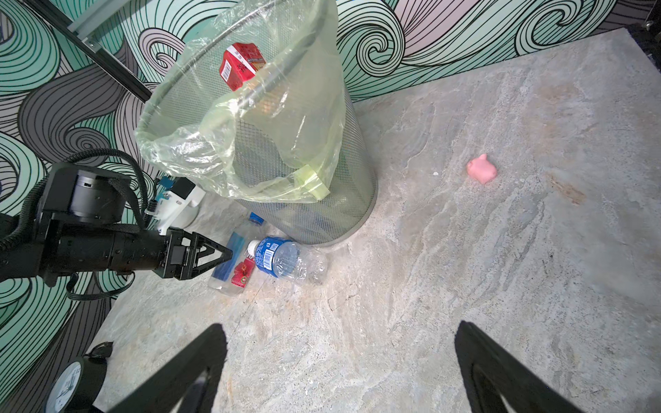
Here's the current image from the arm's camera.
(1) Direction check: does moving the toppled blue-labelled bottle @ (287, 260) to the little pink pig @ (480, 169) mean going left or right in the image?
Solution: Right
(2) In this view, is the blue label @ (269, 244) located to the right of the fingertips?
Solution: No
